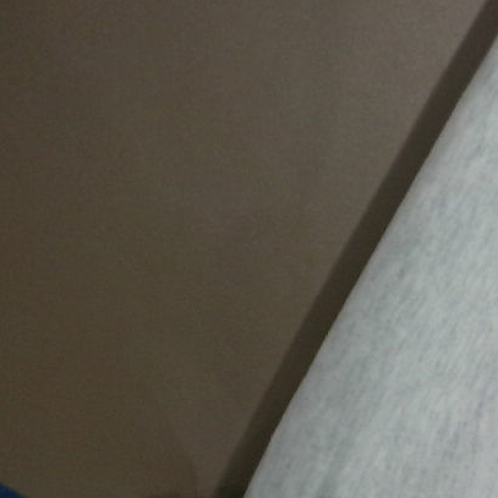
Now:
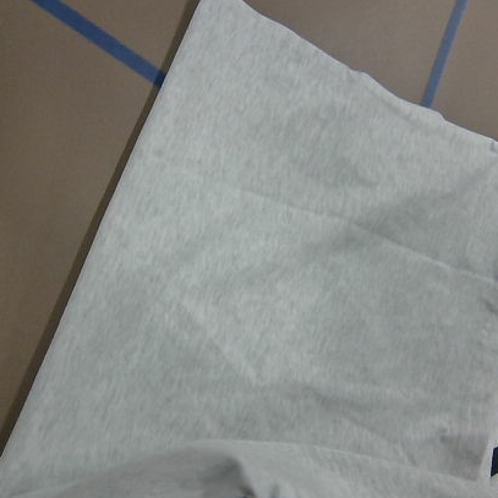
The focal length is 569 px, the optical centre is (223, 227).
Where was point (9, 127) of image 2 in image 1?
out of view
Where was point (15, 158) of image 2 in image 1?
out of view
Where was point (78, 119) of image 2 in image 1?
out of view
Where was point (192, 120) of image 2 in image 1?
out of view
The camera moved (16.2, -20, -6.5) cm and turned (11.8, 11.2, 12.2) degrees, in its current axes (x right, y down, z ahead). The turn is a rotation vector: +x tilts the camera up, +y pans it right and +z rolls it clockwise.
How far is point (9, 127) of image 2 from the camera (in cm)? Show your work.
Same point in image 1: out of view, so can't triangulate
Depth by eye ≈ 30.1 cm
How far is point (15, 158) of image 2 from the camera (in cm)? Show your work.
Same point in image 1: out of view, so can't triangulate
Depth by eye ≈ 30.0 cm
